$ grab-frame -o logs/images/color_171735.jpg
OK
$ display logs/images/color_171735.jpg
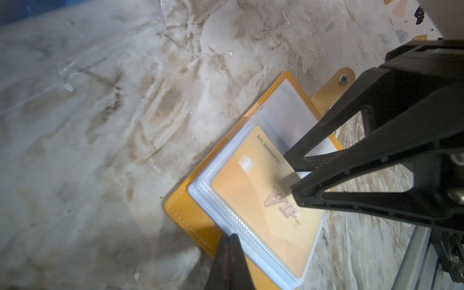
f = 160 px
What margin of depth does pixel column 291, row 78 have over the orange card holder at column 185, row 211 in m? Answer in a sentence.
Depth-wise, pixel column 291, row 78 exceeds the orange card holder at column 185, row 211 by 0.065 metres.
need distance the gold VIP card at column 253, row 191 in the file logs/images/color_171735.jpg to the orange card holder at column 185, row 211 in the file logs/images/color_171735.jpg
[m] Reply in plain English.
Straight-line distance, the gold VIP card at column 253, row 191 in the file logs/images/color_171735.jpg to the orange card holder at column 185, row 211 in the file logs/images/color_171735.jpg: 0.042 metres.
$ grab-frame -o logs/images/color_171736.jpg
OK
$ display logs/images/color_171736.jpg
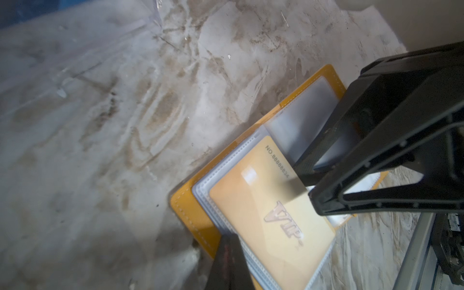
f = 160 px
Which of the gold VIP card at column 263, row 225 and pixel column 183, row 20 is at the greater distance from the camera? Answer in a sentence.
Between the gold VIP card at column 263, row 225 and pixel column 183, row 20, the greater distance from the camera belongs to pixel column 183, row 20.
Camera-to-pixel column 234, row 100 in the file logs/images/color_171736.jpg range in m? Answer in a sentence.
The estimated depth of pixel column 234, row 100 in the file logs/images/color_171736.jpg from the camera is 0.129 metres.
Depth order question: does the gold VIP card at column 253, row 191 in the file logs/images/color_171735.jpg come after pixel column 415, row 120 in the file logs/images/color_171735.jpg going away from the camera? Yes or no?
Yes
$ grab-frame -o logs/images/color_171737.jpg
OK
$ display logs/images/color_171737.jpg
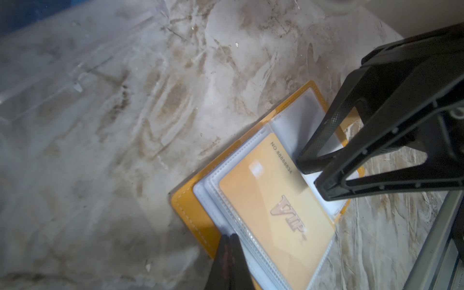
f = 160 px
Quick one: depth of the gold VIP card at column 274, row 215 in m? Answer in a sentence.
The gold VIP card at column 274, row 215 sits 0.109 metres from the camera.
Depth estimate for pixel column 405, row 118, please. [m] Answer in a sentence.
Looking through the camera, pixel column 405, row 118 is about 0.076 metres away.
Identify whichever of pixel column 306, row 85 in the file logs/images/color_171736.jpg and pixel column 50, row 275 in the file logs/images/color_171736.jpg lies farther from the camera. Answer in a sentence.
Of the pair pixel column 306, row 85 in the file logs/images/color_171736.jpg and pixel column 50, row 275 in the file logs/images/color_171736.jpg, the one farther out is pixel column 306, row 85 in the file logs/images/color_171736.jpg.
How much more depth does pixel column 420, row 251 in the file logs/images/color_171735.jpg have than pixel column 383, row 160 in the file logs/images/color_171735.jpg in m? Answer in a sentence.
The range offset of pixel column 420, row 251 in the file logs/images/color_171735.jpg beyond pixel column 383, row 160 in the file logs/images/color_171735.jpg is 0.157 metres.
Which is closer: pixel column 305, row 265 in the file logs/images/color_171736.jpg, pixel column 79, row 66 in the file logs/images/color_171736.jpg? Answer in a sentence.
Of pixel column 305, row 265 in the file logs/images/color_171736.jpg and pixel column 79, row 66 in the file logs/images/color_171736.jpg, the shallower in depth is pixel column 79, row 66 in the file logs/images/color_171736.jpg.
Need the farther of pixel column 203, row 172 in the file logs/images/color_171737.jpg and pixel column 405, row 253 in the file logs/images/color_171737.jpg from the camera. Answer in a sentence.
Between pixel column 203, row 172 in the file logs/images/color_171737.jpg and pixel column 405, row 253 in the file logs/images/color_171737.jpg, the more distant from the lens is pixel column 405, row 253 in the file logs/images/color_171737.jpg.
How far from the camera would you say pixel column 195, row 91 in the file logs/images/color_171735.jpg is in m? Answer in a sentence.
The camera is separated from pixel column 195, row 91 in the file logs/images/color_171735.jpg by 0.115 metres.
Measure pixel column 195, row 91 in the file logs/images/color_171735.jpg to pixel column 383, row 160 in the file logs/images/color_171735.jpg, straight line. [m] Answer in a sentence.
Pixel column 383, row 160 in the file logs/images/color_171735.jpg lies at a distance from pixel column 195, row 91 in the file logs/images/color_171735.jpg of about 0.111 metres.
